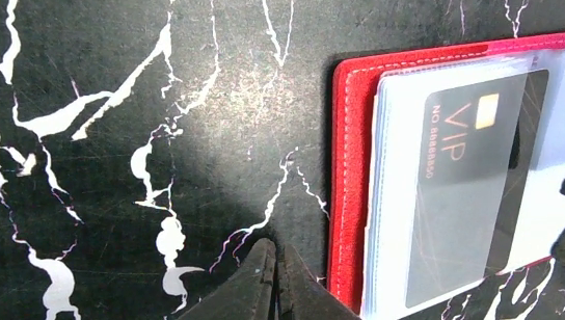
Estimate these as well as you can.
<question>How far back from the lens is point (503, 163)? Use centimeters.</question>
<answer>It's 16.2 centimeters away.</answer>
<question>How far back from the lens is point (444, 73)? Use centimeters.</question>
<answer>It's 13.8 centimeters away.</answer>
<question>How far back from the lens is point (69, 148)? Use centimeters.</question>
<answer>It's 11.4 centimeters away.</answer>
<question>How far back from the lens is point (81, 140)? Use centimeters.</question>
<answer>It's 11.4 centimeters away.</answer>
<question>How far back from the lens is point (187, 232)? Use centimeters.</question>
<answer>It's 13.6 centimeters away.</answer>
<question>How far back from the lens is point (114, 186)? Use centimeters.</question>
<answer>It's 12.2 centimeters away.</answer>
